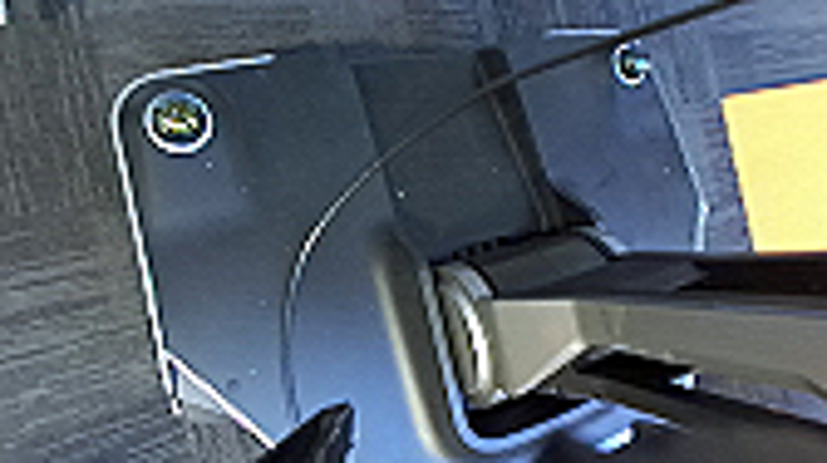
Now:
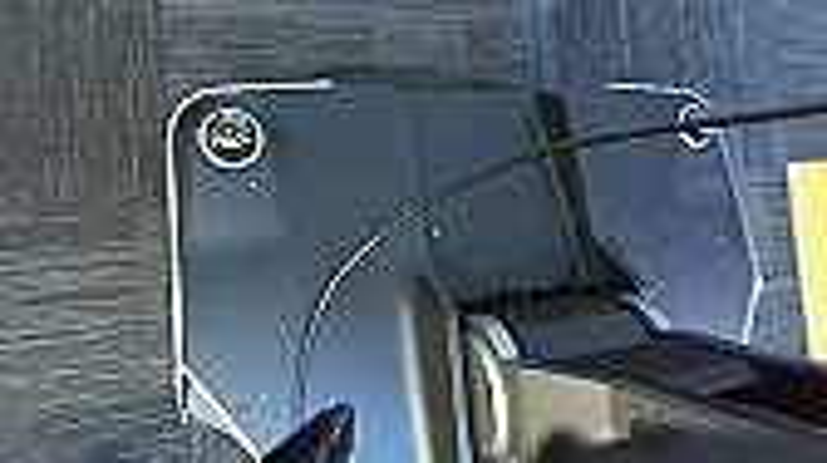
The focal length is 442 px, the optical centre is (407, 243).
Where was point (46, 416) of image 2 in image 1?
[29, 439]
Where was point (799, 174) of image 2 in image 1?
[733, 108]
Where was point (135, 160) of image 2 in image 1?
[82, 166]
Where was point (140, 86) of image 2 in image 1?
[76, 90]
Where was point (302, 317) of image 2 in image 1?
[278, 291]
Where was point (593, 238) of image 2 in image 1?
[548, 182]
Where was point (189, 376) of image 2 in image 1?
[174, 362]
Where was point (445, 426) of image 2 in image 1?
[431, 372]
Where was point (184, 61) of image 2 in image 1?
[118, 58]
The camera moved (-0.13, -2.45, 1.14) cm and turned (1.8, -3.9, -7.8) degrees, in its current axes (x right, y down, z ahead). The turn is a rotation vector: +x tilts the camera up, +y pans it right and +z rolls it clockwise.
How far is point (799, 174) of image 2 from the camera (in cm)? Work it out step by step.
Match in image 1: (733, 108)
Lens distortion: small
Without the rotation = (733, 108) rotated by (-1.8, 3.9, 7.8) degrees = (795, 165)
Parallax in y = 165 − 174 = -9 px, too small to triangulate
Depth ≈ 97.7 cm
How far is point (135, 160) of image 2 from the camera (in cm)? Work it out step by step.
Match in image 1: (82, 166)
Lens distortion: small
Without the rotation = (82, 166) rotated by (-1.8, 3.9, 7.8) degrees = (140, 144)
Parallax in y = 144 − 160 = -16 px
Pixels from centre = 144 − 243 = -99 px
Depth = (focal length × move down − pixels from centre × move ahead) ÷ parallax = (442 × (-2.45) − (-99) × 1.14) ÷ (-16) = (-1082.9 − (-112.86)) ÷ (-16) = -970.04 ÷ (-16) = 60.6 cm
